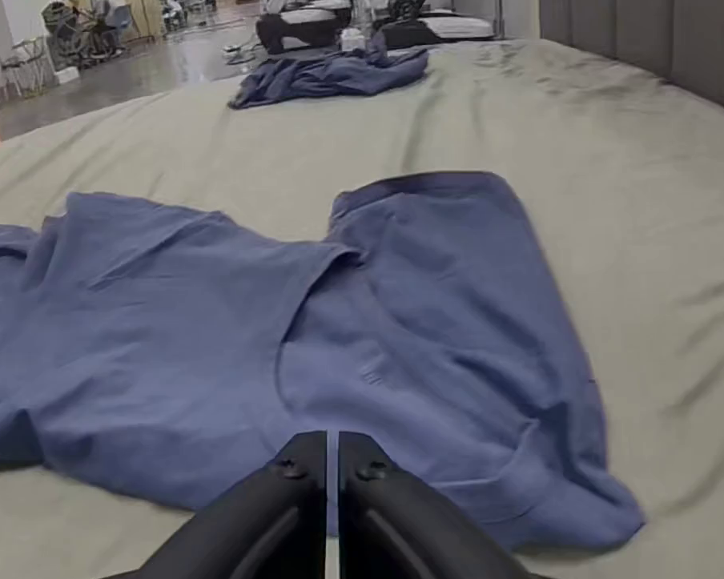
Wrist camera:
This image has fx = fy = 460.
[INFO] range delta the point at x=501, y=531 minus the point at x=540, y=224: -18.6 cm
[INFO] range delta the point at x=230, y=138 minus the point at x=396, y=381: 35.8 cm
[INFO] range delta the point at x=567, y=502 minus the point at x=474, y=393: -4.8 cm
